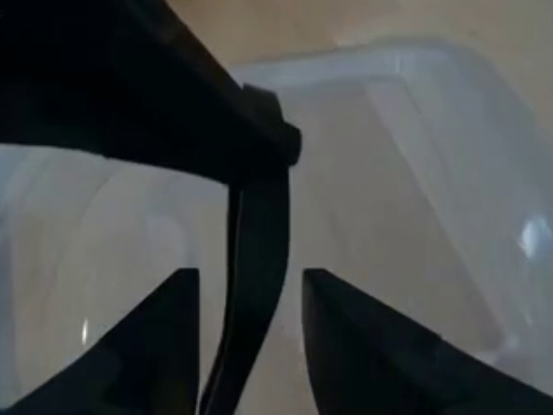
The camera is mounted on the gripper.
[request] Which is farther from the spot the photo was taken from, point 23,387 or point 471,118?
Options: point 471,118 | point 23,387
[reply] point 23,387
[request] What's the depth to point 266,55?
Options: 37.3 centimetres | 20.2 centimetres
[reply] 37.3 centimetres
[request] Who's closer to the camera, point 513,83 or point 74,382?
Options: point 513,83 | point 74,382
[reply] point 74,382
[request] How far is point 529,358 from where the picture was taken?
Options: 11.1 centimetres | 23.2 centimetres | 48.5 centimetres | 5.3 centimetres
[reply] 23.2 centimetres
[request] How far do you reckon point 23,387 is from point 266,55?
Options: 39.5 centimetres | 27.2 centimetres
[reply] 27.2 centimetres
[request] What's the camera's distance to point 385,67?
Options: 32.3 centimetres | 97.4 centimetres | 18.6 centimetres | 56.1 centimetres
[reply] 32.3 centimetres
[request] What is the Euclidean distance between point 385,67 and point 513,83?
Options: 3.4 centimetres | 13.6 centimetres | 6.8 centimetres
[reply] 6.8 centimetres
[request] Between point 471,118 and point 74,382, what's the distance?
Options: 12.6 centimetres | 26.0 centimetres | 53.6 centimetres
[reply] 26.0 centimetres
